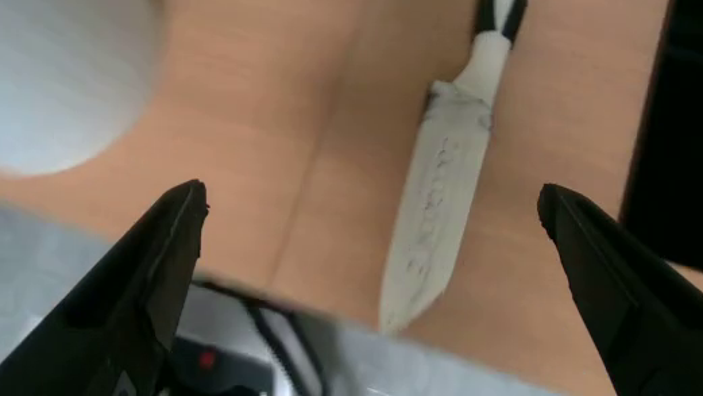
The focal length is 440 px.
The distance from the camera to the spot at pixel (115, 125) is 30 cm.
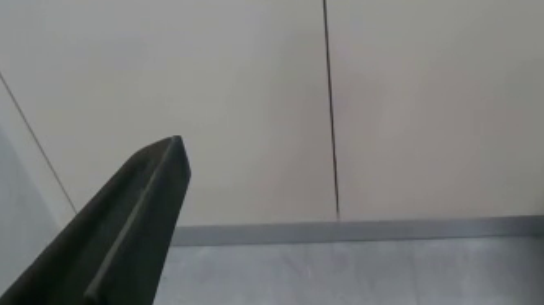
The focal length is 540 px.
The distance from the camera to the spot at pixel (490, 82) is 67 cm.
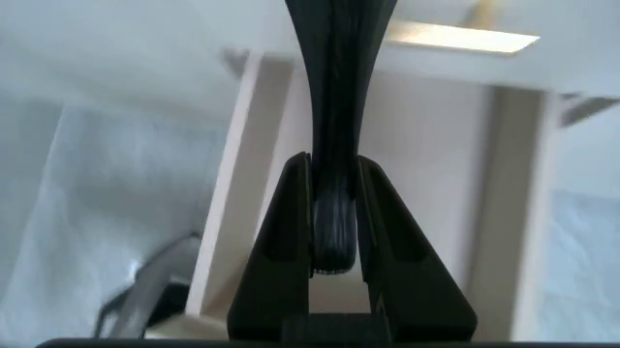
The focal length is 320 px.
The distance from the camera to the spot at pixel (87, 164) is 108 cm.
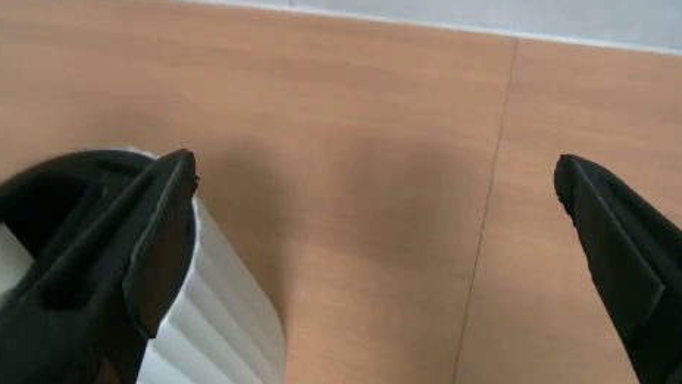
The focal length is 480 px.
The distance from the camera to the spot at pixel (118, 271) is 8 cm.
